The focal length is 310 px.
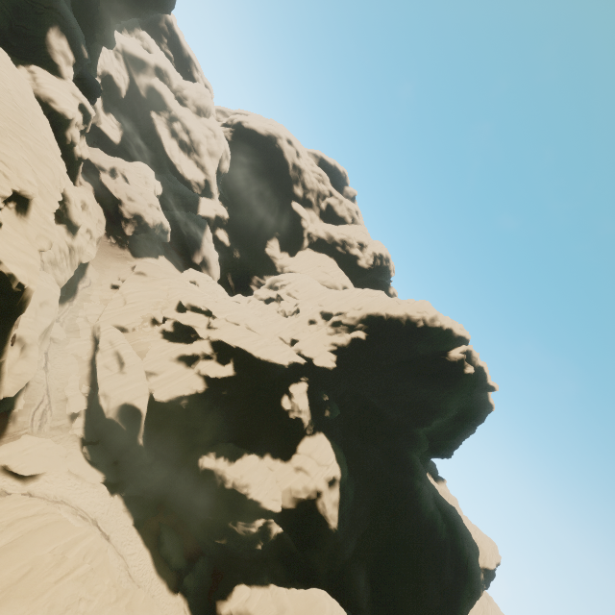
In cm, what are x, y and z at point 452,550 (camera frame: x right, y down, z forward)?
(2094, 3514, 4453)

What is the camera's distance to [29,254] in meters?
21.1

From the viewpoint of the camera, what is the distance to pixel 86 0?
42.6 m

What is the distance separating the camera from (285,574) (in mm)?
33562

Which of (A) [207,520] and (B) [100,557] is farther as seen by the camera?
(A) [207,520]

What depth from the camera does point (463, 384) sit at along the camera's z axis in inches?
1700

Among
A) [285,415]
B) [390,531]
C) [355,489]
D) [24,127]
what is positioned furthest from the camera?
[390,531]

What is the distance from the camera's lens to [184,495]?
103 ft

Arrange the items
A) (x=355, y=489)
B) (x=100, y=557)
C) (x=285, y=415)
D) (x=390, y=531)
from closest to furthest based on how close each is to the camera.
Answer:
(x=100, y=557) → (x=285, y=415) → (x=355, y=489) → (x=390, y=531)

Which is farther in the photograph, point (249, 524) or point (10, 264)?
point (249, 524)

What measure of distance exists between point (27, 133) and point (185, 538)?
39156 millimetres

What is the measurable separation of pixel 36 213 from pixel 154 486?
27199 millimetres

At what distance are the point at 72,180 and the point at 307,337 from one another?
3737 centimetres

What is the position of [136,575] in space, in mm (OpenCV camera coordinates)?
(-14483, 22723, 26109)

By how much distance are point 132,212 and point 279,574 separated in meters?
55.3

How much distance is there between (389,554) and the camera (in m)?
41.6

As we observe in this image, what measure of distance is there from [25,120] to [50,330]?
16754 mm

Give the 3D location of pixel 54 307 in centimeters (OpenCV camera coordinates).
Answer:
(-2286, -4, 2777)

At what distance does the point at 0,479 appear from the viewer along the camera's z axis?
21.5 metres

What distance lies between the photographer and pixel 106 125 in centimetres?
6384

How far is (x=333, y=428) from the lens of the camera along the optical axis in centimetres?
4138

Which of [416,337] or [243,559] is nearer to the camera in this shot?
[243,559]

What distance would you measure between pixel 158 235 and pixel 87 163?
1586 centimetres
